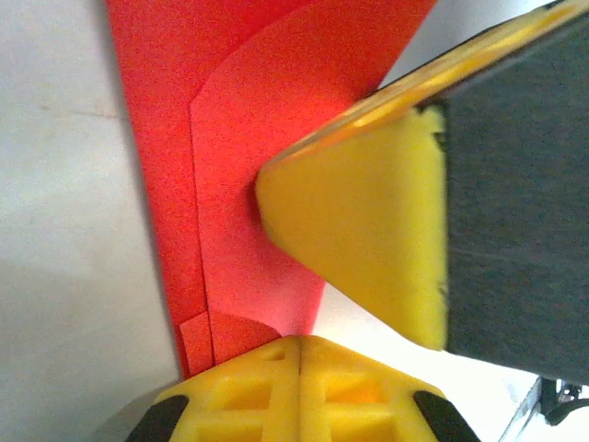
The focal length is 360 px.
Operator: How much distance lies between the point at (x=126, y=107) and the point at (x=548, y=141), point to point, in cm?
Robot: Roughly 6.1 cm.
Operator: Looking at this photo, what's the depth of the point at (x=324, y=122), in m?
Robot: Roughly 0.087 m.
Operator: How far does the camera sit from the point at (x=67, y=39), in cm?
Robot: Roughly 5.3 cm.
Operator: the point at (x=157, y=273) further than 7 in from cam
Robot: No.
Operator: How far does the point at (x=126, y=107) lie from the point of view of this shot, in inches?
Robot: Roughly 2.4 in.
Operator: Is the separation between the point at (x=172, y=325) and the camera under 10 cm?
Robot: Yes.
